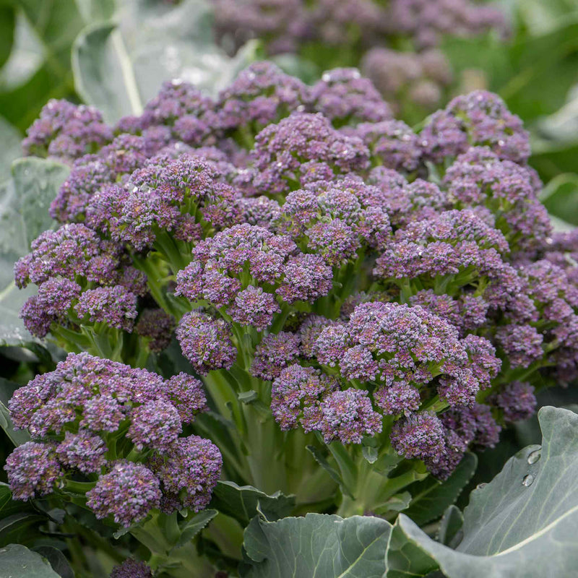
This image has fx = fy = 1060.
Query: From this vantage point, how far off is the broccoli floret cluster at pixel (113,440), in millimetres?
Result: 335
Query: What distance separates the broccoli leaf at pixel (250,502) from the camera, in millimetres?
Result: 360
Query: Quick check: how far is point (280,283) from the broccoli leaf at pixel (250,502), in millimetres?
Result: 77
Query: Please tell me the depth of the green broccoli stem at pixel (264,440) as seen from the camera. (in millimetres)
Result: 376
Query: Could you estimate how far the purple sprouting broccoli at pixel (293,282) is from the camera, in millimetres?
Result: 339
